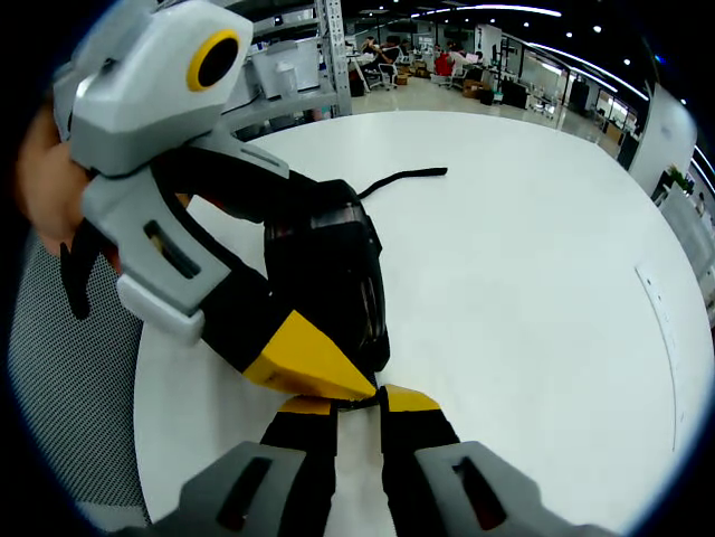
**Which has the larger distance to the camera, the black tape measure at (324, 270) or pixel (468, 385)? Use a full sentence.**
Depth comparison of the black tape measure at (324, 270) and pixel (468, 385): the farther is pixel (468, 385).

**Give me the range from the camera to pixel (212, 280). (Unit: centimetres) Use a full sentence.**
From the lens, pixel (212, 280) is about 6.2 centimetres away.

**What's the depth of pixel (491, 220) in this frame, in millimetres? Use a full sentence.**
Pixel (491, 220) is at a depth of 188 millimetres.

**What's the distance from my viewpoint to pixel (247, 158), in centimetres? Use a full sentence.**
In camera coordinates, pixel (247, 158) has a depth of 10.5 centimetres.

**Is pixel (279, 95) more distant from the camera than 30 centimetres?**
Yes

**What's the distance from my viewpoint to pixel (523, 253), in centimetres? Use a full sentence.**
Relative to the camera, pixel (523, 253) sits at a depth of 16.6 centimetres.

